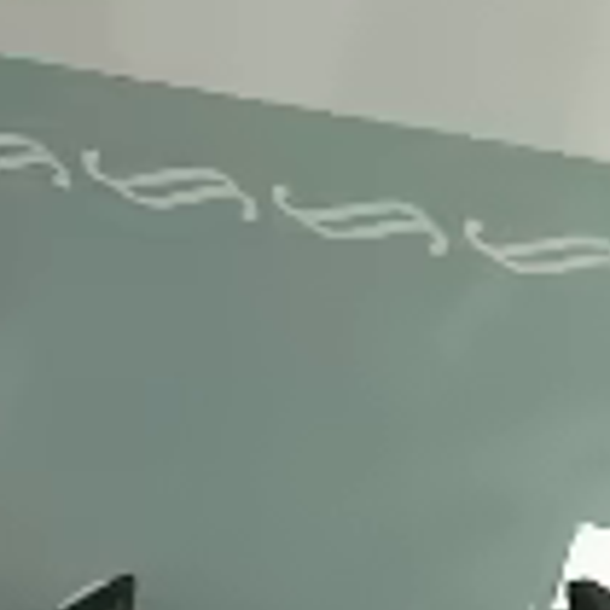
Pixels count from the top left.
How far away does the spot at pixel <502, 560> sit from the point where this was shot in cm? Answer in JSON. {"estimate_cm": 27.3}
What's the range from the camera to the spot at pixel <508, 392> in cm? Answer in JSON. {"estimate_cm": 25.5}
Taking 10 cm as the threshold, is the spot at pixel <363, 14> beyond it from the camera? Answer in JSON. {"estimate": true}
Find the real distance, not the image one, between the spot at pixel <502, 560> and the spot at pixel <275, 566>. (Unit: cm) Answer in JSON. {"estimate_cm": 4.8}
